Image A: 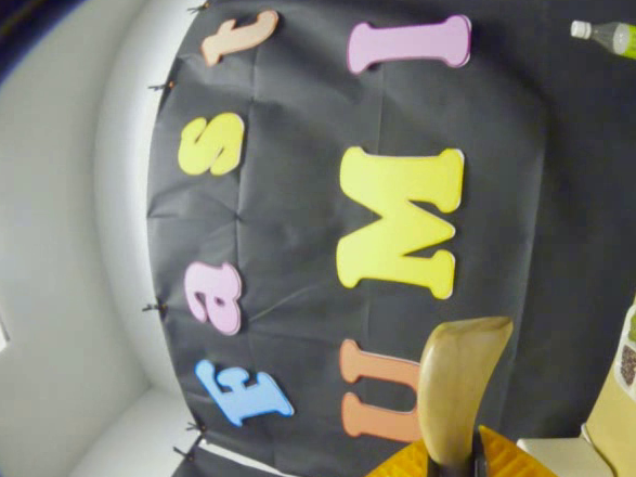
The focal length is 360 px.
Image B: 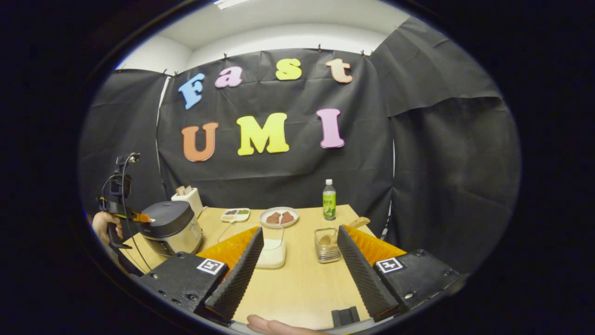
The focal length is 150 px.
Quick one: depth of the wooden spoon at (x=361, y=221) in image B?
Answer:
33.0 cm
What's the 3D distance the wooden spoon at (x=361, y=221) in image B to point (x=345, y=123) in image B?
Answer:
81.0 cm
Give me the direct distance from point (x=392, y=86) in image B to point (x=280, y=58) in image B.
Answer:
91.2 cm
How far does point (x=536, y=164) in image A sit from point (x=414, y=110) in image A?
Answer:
29.6 cm
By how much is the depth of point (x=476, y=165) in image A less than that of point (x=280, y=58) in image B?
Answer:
22.6 cm
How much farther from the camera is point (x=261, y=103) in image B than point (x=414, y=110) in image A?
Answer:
22.9 cm
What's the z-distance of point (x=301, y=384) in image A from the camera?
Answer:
85.4 cm
